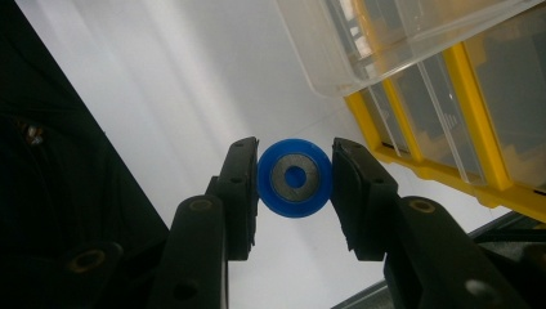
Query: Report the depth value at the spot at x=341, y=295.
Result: 45.7 cm.
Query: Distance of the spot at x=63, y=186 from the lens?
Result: 42.9 cm.
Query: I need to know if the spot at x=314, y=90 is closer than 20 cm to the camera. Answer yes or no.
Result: No.
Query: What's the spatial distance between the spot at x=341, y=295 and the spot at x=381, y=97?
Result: 33.6 cm.
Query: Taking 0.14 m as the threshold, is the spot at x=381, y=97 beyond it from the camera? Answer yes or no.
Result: Yes.
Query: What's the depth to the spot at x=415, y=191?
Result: 43.0 cm.
